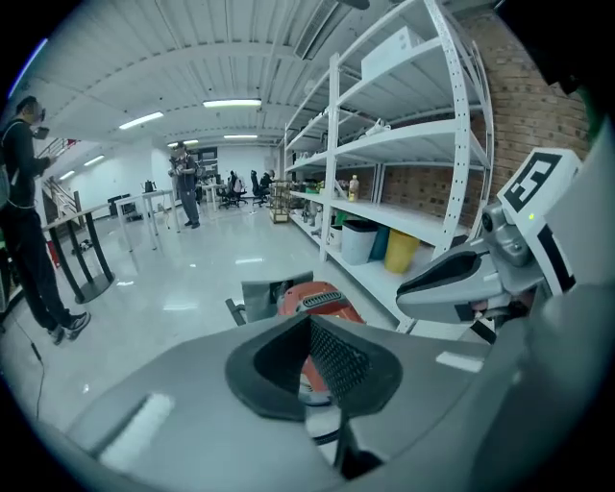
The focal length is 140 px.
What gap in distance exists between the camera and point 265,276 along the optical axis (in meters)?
1.193

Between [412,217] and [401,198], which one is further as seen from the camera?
[401,198]

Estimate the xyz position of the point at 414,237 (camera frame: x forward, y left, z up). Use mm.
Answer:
(768, -672, 36)

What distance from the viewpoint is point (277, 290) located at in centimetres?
47.4

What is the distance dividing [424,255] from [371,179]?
970 mm

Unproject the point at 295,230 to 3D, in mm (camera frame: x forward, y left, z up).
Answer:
(2368, 158, 225)

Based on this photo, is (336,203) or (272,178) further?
(272,178)

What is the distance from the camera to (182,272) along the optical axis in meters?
1.126

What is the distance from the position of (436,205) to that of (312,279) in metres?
1.129

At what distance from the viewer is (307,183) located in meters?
2.625

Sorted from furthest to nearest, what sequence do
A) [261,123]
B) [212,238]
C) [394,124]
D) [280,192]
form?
[261,123] → [280,192] → [212,238] → [394,124]

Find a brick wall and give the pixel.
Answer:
(519, 106)

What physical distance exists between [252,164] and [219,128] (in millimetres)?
1961

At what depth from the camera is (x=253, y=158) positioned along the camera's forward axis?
17.848ft

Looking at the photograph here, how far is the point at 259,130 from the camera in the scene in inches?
176.67

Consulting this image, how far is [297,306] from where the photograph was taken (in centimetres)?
32.5

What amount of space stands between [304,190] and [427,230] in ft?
6.132

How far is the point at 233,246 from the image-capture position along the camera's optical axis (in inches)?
67.57
